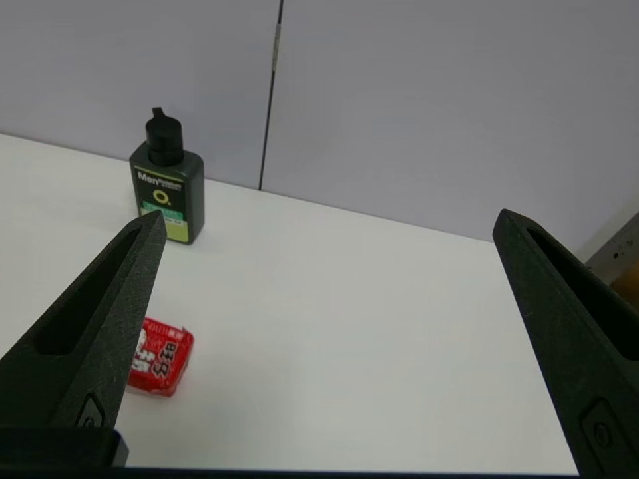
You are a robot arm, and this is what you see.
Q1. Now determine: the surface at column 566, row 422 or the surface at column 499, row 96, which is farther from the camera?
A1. the surface at column 499, row 96

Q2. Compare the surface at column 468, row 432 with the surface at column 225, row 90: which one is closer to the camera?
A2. the surface at column 468, row 432

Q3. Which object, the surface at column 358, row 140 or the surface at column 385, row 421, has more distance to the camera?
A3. the surface at column 358, row 140

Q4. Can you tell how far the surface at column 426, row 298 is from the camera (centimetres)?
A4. 48.7 cm

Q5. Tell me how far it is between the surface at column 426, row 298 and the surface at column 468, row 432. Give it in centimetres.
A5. 14.4 cm

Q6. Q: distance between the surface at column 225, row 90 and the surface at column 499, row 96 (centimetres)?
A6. 27.1 cm

